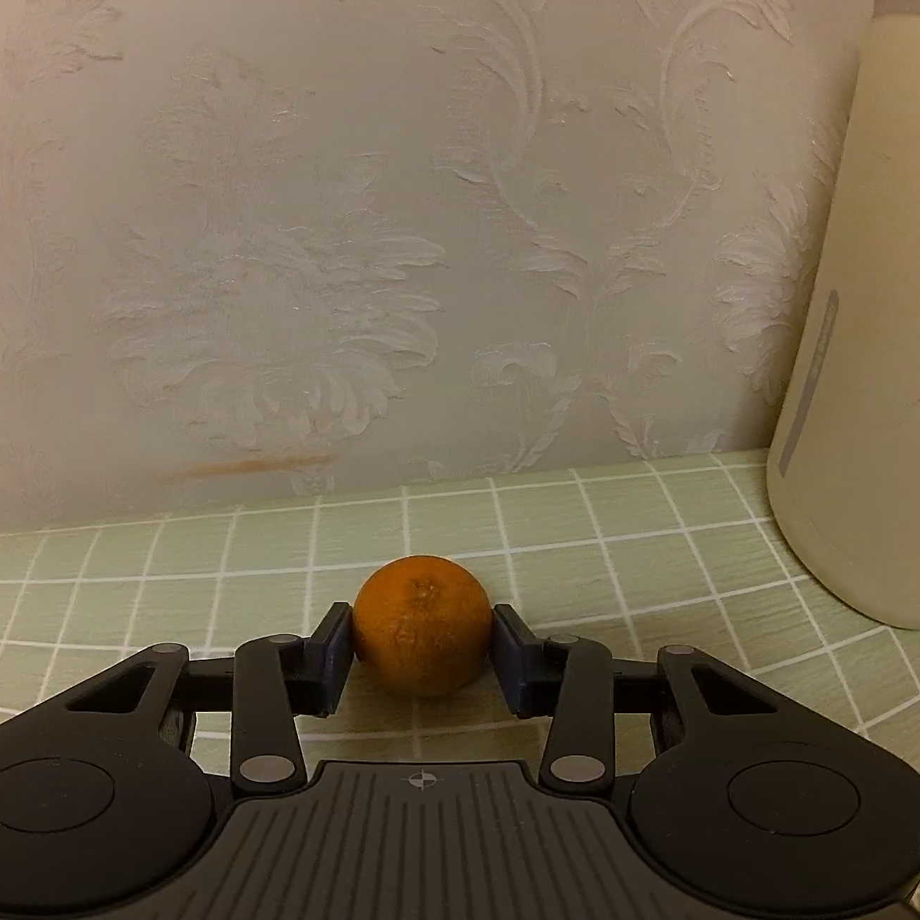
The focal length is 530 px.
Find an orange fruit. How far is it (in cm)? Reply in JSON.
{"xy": [421, 614], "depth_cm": 12.4}
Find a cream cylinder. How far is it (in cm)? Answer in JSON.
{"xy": [877, 455], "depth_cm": 12.7}
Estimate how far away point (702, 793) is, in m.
0.049
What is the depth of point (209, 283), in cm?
18.8
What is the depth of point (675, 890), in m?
0.036
